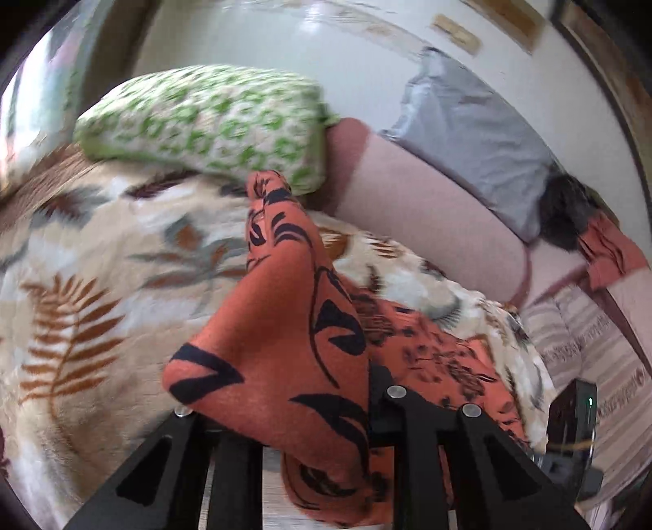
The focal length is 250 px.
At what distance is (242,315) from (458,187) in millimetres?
710

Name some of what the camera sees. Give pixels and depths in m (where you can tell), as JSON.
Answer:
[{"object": "grey cloth", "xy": [476, 135], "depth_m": 0.531}, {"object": "leaf-patterned blanket", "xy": [82, 285]}, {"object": "green-and-white patterned pillow", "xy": [203, 122], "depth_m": 0.309}, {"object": "pink bolster", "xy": [428, 220], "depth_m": 0.549}, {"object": "striped sheet", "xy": [590, 359]}]

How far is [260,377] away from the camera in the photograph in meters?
0.063

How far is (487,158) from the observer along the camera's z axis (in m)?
0.557

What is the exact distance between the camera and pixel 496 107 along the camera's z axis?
48.6 centimetres

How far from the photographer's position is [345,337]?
8.7 centimetres

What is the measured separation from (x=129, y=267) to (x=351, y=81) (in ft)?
2.530

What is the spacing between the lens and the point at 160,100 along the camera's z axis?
268mm

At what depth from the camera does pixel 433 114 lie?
52.3 cm

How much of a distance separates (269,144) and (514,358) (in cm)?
66.1

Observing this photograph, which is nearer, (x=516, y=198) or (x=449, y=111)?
(x=449, y=111)

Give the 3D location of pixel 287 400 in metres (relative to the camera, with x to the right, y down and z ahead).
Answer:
(-0.010, 0.033, 0.062)

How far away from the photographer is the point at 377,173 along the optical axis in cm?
51.3

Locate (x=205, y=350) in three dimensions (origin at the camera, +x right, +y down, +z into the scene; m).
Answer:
(-0.032, 0.019, 0.060)

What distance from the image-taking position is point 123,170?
300 mm

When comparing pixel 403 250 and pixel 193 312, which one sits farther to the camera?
pixel 403 250

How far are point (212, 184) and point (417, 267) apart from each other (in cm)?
43.9

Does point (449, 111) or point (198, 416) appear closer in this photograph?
point (198, 416)
